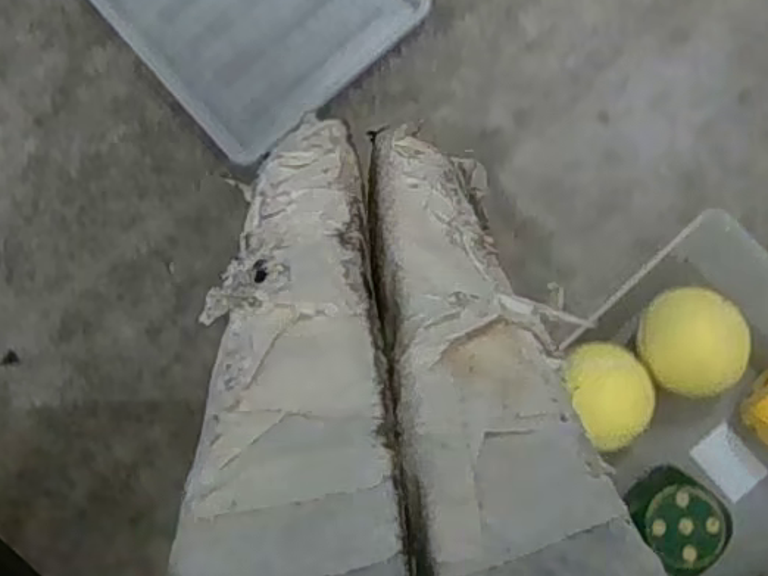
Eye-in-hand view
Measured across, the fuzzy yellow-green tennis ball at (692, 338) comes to 6.3 centimeters.
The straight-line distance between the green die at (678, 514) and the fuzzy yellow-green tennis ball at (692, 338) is 10.2 centimeters.
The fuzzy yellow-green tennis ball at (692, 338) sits 55.7 centimeters from the camera.
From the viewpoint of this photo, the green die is 54.2 centimeters away.
